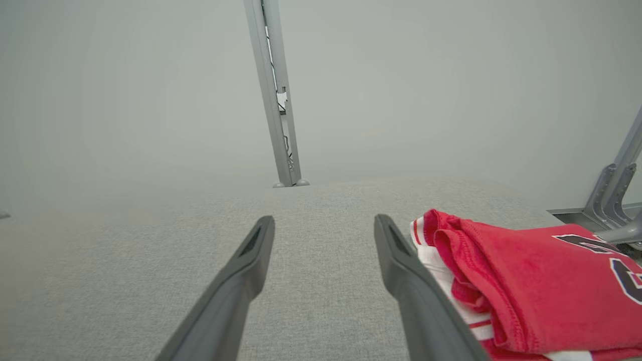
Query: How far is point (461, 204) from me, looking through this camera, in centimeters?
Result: Depth: 35.1 centimeters.
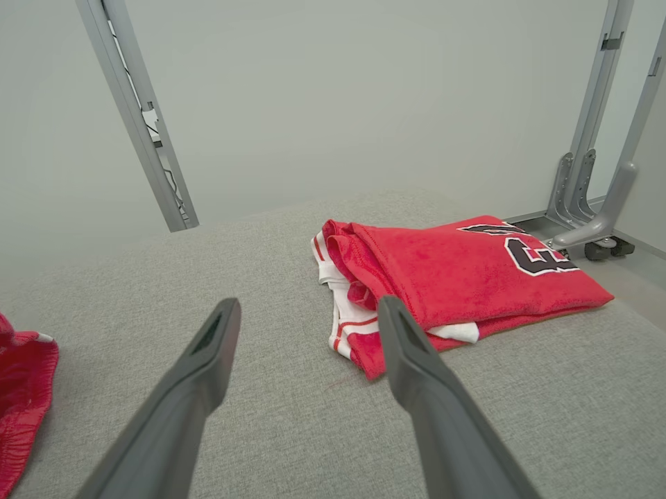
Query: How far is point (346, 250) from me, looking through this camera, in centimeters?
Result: Depth: 27.7 centimeters.
